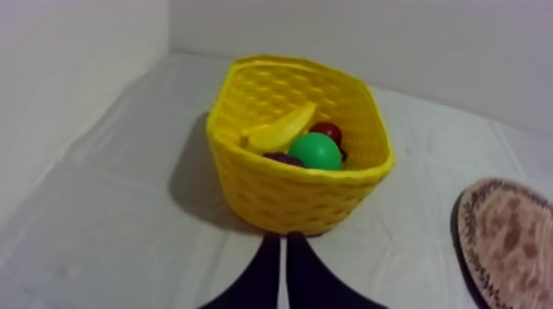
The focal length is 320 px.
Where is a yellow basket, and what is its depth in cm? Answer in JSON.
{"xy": [286, 197], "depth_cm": 28.5}
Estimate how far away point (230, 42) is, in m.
0.66
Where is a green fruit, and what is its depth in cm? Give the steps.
Location: (313, 148)
Endpoints: (290, 147), (340, 153)
Size in the image = √((340 − 290)² + (153 − 147)²) = 50 px
Actual size ≈ 6.0 cm
Distance from the camera = focal length × actual size ÷ size in the image = 320 × 6.0 ÷ 50 = 38.4 cm
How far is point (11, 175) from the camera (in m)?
0.31
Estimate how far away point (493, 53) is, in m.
0.53
